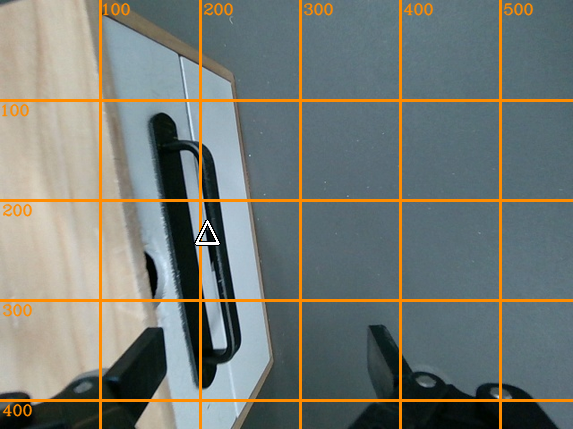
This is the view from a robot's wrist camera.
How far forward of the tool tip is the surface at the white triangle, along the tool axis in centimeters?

9.0 centimeters

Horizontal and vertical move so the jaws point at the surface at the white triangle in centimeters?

Left: 4.9 centimeters and up: 4.4 centimeters

